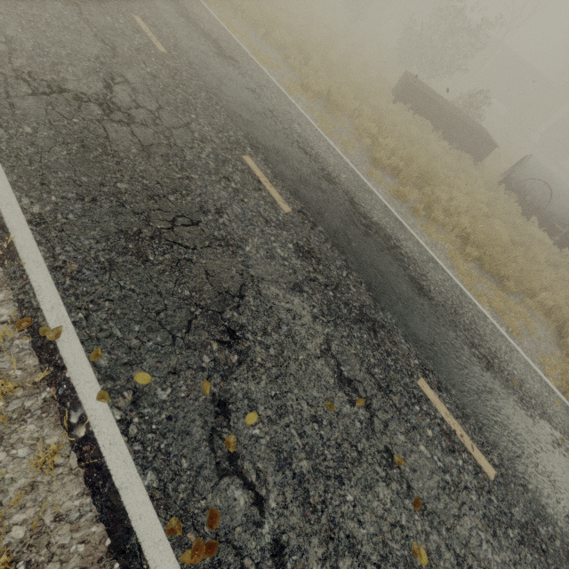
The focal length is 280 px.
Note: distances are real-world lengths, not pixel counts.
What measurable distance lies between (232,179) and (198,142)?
0.97 meters

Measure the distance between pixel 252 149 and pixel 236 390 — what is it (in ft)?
15.6

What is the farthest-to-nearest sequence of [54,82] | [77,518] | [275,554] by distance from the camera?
[54,82] > [275,554] > [77,518]

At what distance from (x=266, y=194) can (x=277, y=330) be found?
2687 mm

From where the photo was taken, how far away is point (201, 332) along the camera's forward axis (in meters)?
3.24

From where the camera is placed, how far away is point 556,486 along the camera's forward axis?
14.2 feet

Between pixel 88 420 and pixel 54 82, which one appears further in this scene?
pixel 54 82

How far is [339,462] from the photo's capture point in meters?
3.09

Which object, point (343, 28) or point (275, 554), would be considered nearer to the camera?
point (275, 554)

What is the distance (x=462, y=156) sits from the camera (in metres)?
15.3

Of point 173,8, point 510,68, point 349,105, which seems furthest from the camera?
point 510,68

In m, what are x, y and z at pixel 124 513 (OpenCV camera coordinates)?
(-1.26, 1.80, 2.24)

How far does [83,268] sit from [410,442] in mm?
4396

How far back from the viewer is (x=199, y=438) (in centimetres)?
269

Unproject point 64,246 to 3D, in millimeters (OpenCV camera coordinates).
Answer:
(-2432, -418, 3145)

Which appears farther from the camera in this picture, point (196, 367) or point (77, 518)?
point (196, 367)

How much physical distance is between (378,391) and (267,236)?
109 inches

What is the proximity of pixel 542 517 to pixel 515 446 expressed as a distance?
852mm

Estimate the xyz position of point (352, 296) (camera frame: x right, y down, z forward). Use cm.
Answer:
(111, 20, 464)

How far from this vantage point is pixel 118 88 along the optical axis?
500 cm

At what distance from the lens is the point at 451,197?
33.7 feet

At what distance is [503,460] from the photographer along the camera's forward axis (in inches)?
162

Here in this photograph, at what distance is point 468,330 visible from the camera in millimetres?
5738
